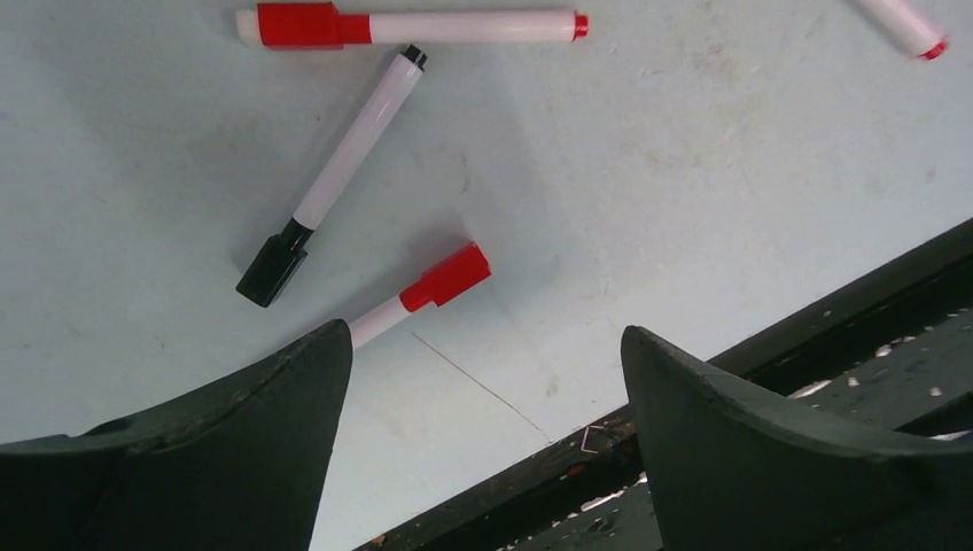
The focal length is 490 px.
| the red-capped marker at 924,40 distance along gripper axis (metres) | 0.089 |
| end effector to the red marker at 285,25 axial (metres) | 0.076 |
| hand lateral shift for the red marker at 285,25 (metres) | left: 0.062 |
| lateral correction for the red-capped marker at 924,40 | right |
